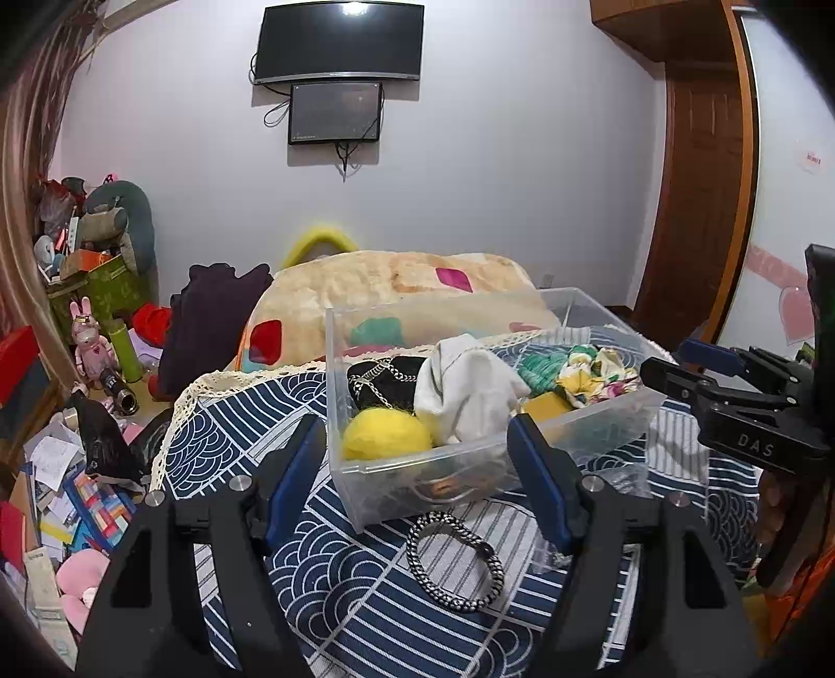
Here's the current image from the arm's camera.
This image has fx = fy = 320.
What would the yellow felt ball at (378, 432) measure tip to tip? A rough figure will do.

About 44 mm.

Range to the yellow felt ball at (378, 432)? A rough figure will do.

About 152 mm.

